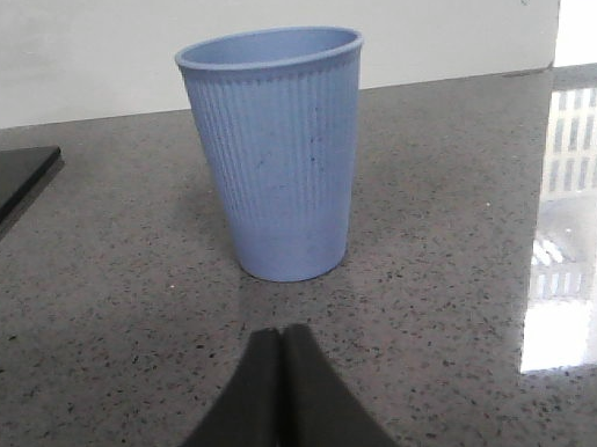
- Q: distance between point 288,131 and point 370,365, in m? Roughly is fine.
- Around 0.10 m
- How much further away from here is point 464,204 than point 370,365, in m? Roughly is fine.
- Around 0.11 m
- What is the depth value of point 288,131, in m? Roughly is fine.
- Around 0.23 m
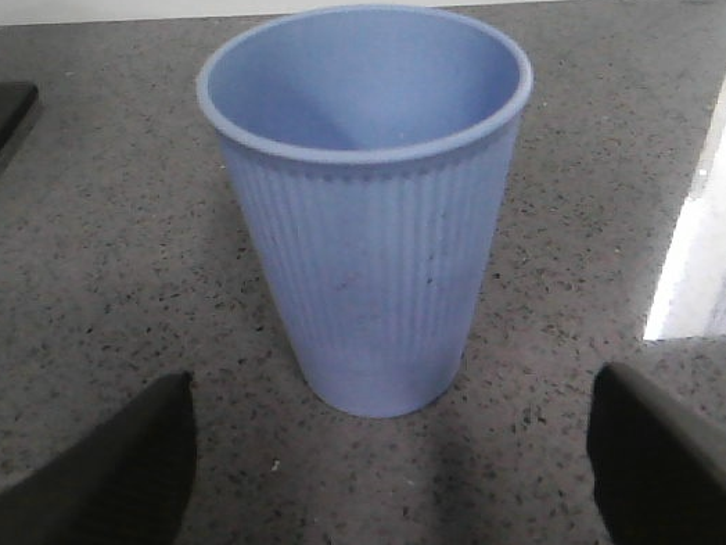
- Q: distance between point 333,535 and point 448,506, in m? Roughly is fine.
- Around 0.03 m
- How much further away from here is point 498,440 than point 642,452, in m? Roughly is fine.
- Around 0.12 m
- What is the depth value of point 38,151, in m? Roughly is fine.
- Around 0.35 m
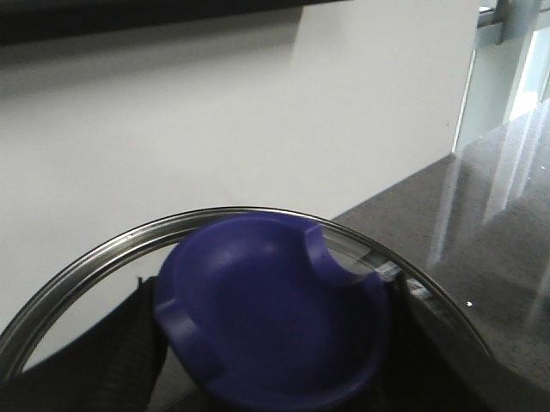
- Q: distance between point 345,322 and point 46,332, in m? Roughly is fine.
- Around 0.12 m
- What is the depth value of point 266,243, in m? Roughly is fine.
- Around 0.12 m
